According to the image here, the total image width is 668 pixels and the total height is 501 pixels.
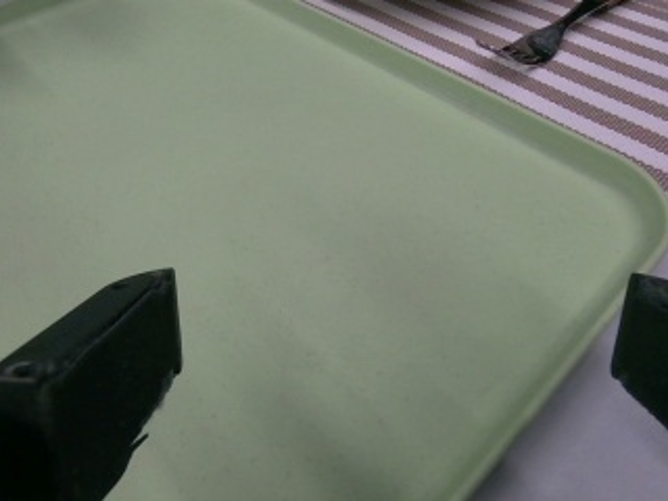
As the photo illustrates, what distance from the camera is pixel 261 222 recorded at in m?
0.182

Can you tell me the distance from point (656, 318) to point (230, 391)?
0.372 feet

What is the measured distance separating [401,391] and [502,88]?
168mm

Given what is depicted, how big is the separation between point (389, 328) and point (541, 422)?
5.3cm

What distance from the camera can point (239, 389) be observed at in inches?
5.55

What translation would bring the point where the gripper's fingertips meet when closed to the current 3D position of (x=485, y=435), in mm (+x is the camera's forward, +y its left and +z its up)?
(14, -30, -46)

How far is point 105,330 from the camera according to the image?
0.217 ft

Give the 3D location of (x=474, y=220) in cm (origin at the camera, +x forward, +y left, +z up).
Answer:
(17.3, -5.5, 1.2)

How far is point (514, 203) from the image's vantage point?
17.7 cm

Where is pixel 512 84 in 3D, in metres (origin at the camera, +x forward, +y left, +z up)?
(0.229, -0.092, 0.085)

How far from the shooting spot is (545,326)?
145 millimetres

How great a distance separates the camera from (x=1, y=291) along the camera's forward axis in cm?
17.2

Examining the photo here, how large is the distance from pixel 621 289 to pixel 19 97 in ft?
0.995

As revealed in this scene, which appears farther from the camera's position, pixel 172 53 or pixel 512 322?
pixel 172 53

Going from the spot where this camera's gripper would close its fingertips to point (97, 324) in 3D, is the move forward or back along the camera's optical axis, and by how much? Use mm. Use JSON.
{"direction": "back", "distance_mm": 45}

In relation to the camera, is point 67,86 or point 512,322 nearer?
point 512,322

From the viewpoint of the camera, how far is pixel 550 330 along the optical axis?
14.4 cm

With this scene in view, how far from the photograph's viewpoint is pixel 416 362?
14.1 centimetres

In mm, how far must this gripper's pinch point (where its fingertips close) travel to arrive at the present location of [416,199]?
78

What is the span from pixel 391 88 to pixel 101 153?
0.144 m

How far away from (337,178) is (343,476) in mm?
116

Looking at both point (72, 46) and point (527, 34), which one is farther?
point (72, 46)

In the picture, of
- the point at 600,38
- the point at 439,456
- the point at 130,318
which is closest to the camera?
the point at 130,318

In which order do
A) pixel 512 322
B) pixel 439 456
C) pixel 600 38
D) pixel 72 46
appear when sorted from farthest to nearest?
pixel 72 46 → pixel 600 38 → pixel 512 322 → pixel 439 456

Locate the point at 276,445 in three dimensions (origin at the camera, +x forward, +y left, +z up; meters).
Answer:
(0.130, 0.016, -0.056)

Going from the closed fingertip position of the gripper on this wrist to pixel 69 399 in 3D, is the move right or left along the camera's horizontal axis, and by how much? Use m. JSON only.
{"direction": "left", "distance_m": 0.046}

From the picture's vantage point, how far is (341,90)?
0.756ft
